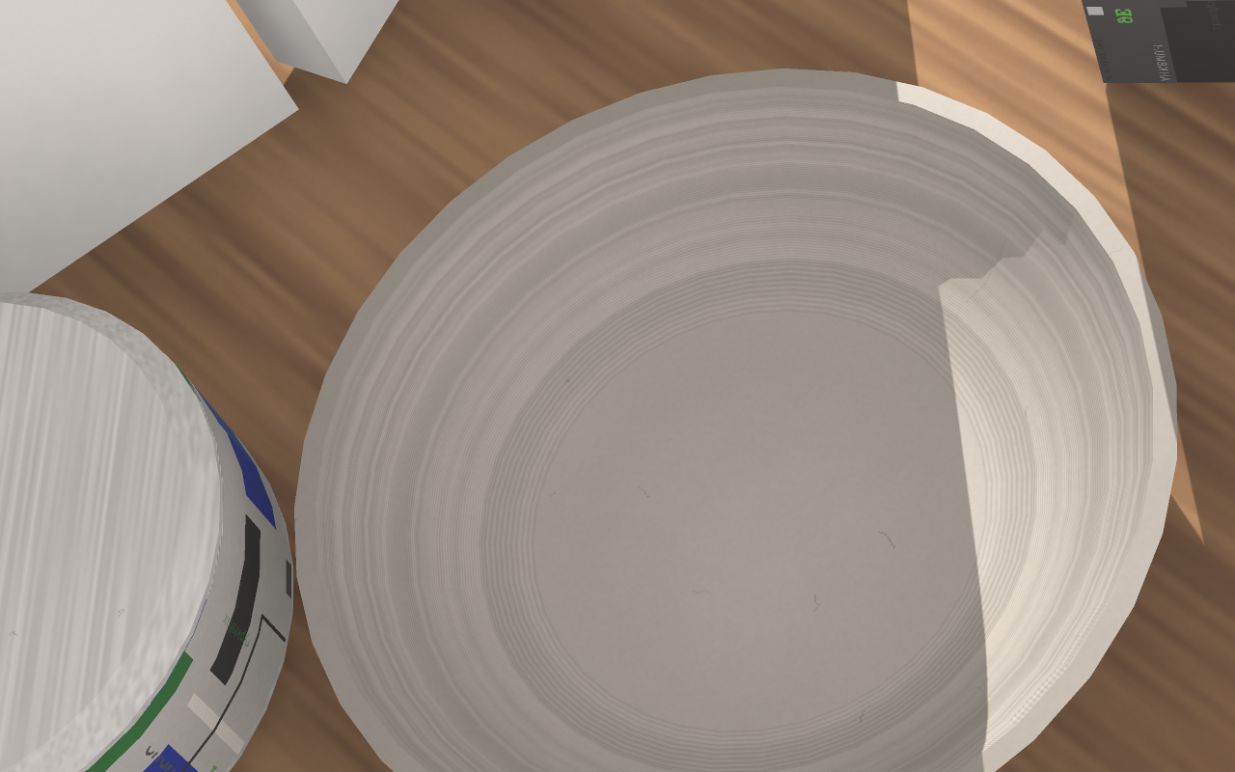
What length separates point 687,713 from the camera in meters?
0.410

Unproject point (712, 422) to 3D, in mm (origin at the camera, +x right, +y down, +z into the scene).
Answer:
(13, 5, 431)

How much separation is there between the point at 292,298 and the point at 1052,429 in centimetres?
12.3

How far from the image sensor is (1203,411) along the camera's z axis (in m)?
0.415

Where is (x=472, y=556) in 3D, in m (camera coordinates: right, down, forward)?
(-0.020, 0.024, 0.428)

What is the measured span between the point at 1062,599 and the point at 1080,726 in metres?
0.018

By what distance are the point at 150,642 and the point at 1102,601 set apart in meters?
0.124

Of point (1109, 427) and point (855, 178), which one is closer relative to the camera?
point (1109, 427)

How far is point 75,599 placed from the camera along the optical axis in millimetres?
409

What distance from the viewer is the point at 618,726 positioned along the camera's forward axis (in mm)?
411

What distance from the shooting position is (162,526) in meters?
0.411

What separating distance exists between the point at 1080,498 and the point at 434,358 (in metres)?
0.095

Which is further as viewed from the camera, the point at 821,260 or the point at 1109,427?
the point at 821,260

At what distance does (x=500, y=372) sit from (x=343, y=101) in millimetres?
67

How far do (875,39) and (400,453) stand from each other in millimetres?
97

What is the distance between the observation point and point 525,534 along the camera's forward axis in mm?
430

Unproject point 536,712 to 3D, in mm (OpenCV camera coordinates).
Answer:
(-11, 44, 413)

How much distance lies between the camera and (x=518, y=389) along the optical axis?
1.440ft

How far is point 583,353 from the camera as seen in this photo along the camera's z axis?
441 millimetres

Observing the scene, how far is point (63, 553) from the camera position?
0.414m
